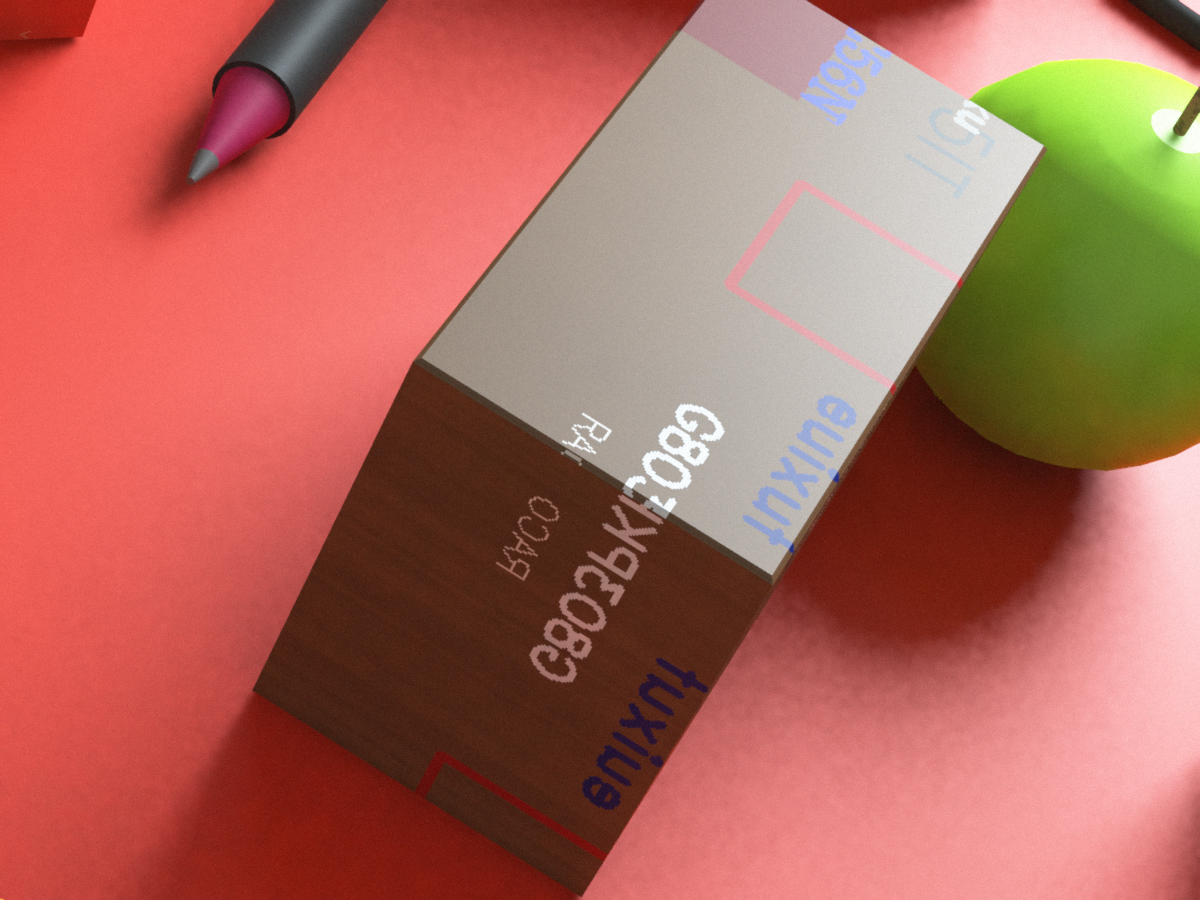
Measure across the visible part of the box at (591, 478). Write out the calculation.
True size ≈ 14.2 cm
Edges: (400, 783), (868, 39)
Size in the image = √((868 − 400)² + (783 − 39)²) = 879 px
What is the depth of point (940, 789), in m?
0.67
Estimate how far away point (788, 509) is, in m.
0.59
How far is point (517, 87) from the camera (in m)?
0.75
